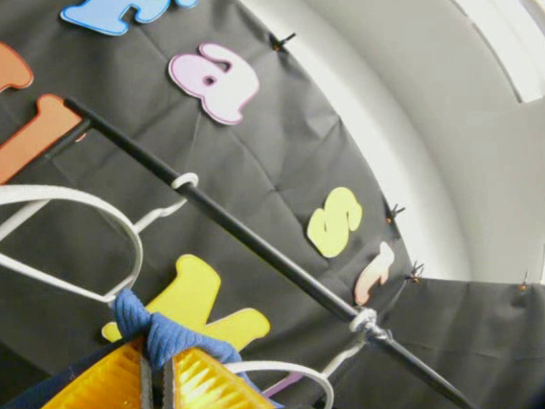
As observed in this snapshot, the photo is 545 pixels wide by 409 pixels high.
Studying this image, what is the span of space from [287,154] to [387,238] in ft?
1.835

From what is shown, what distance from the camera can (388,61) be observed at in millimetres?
1719

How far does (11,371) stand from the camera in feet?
1.074

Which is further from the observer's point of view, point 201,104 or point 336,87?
point 336,87

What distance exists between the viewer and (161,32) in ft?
1.899

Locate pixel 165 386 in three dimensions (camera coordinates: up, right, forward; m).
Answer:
(-0.074, -0.031, 0.087)

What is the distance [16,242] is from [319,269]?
2.422 ft

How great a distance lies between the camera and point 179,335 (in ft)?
0.412

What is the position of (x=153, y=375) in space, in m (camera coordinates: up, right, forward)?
(-0.077, -0.039, 0.096)

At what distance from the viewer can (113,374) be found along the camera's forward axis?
0.286ft

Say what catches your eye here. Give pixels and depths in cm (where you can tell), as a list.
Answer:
- black rail (259, 244): 27.2 cm
- garment (160, 334): 12.0 cm
- white hanger (26, 219)

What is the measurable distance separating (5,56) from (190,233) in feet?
1.829

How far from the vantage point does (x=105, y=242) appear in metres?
0.476

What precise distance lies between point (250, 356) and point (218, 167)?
506 mm

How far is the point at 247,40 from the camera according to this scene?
2.489 feet

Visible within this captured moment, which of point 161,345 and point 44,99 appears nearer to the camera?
point 161,345

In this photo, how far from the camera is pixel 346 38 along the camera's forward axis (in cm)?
173.5

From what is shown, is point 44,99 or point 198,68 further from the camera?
point 198,68
